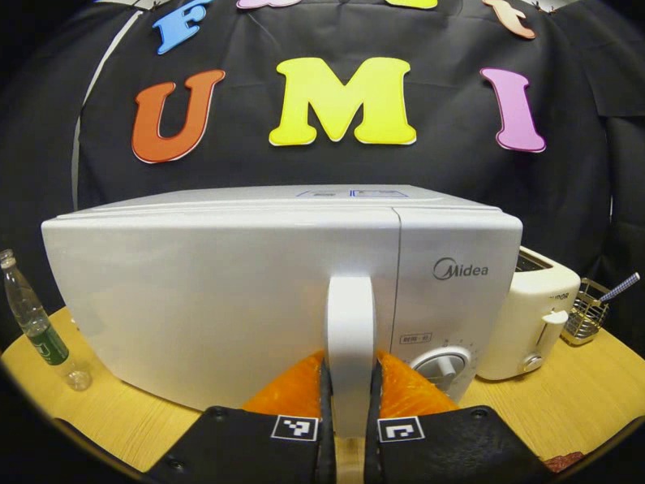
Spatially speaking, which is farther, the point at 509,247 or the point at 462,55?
the point at 462,55

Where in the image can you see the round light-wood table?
[595, 387]

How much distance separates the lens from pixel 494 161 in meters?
0.51

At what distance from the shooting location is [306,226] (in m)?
0.12

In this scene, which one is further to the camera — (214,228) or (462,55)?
(462,55)

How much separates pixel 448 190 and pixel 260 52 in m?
0.66

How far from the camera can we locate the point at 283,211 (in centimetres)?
12.5

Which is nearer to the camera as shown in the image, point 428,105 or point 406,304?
point 406,304

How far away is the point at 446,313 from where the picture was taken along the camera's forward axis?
0.12 m

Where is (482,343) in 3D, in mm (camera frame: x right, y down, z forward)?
(99, 74, 130)

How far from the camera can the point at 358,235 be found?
0.12 meters

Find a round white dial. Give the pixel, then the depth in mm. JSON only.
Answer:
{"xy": [439, 365], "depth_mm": 127}

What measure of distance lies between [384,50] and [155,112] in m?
0.67

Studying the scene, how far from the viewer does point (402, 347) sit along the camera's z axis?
0.13m

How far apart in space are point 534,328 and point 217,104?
2.620 feet

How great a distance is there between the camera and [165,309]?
140mm

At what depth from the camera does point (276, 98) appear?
21.70 inches

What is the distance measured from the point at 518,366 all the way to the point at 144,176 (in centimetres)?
90.3

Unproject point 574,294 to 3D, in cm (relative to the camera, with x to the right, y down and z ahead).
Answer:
(26.6, 6.8, 17.2)
